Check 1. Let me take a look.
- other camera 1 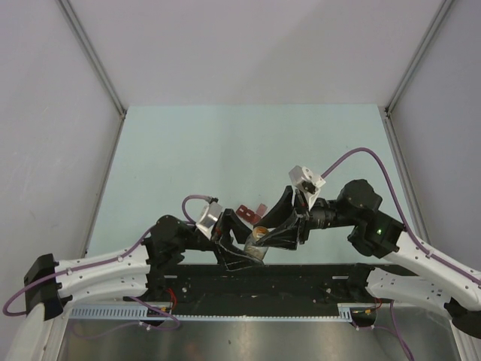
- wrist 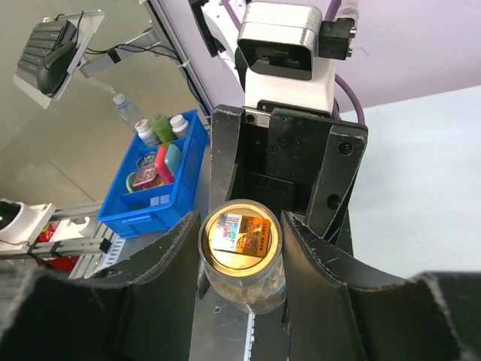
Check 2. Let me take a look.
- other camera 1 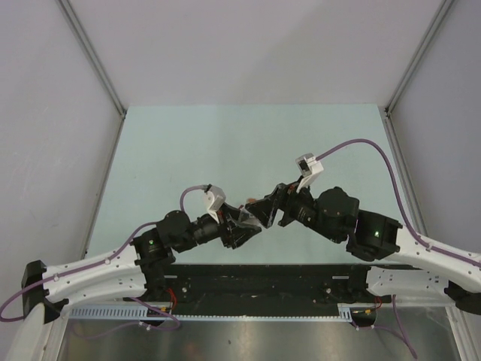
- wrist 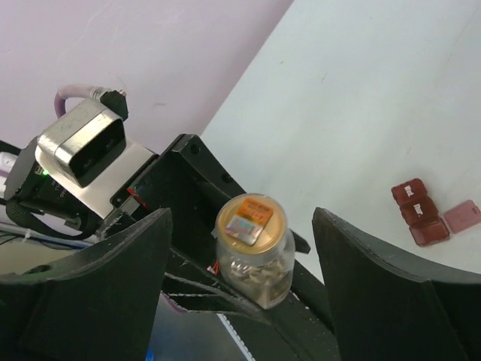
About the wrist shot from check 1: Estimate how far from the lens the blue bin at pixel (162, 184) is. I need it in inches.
27.7 inches.

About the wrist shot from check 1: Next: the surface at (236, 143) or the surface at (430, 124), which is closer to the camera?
Going with the surface at (236, 143).

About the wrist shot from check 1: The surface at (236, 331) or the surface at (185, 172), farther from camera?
Farther: the surface at (185, 172)

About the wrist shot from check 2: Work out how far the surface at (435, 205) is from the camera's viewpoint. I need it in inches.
15.2 inches or so.

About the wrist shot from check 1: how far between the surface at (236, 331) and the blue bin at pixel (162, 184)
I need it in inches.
I'd say 15.0 inches.

